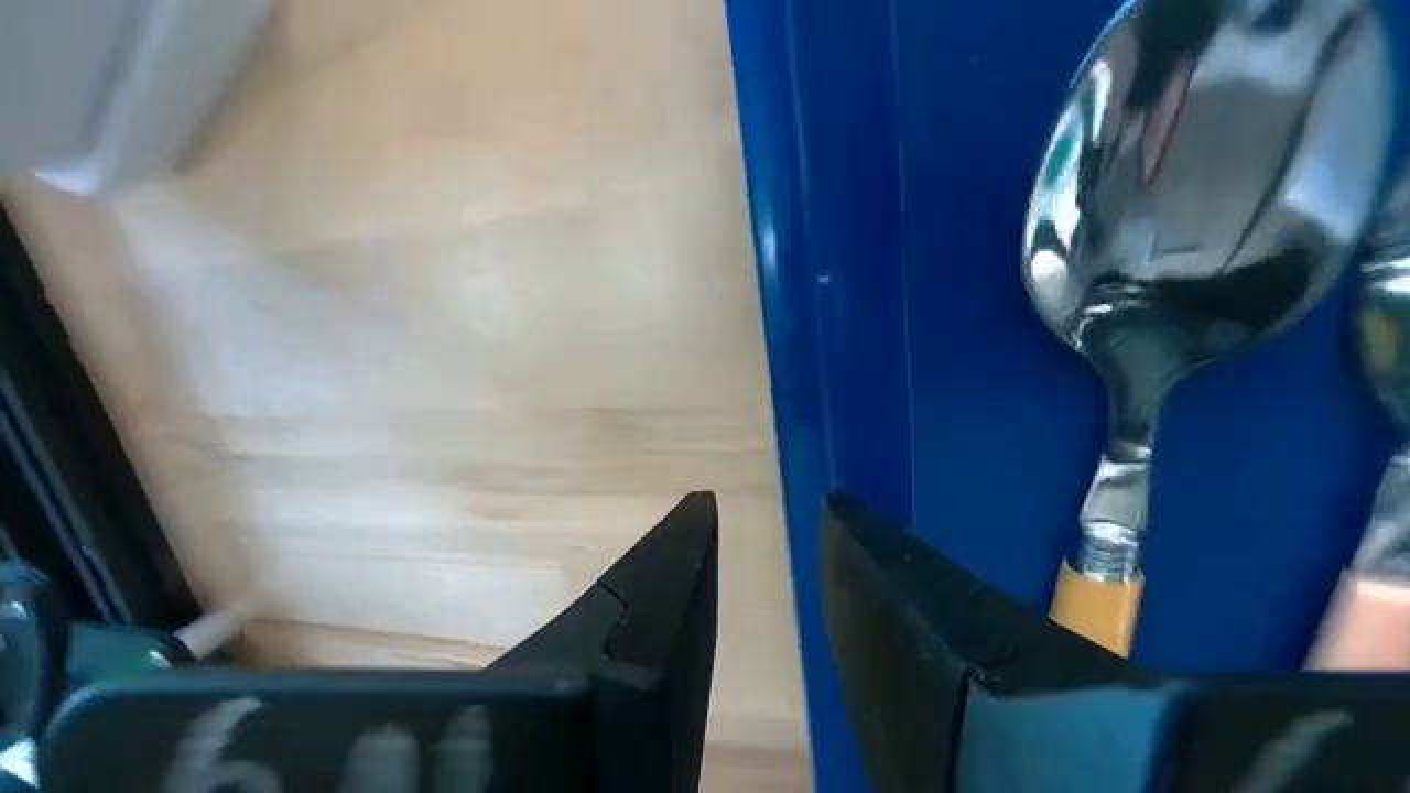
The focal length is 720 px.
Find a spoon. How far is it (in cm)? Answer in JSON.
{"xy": [1206, 190], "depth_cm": 9.7}
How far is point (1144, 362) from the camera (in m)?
0.110
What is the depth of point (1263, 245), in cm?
9.7
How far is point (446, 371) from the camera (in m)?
0.183
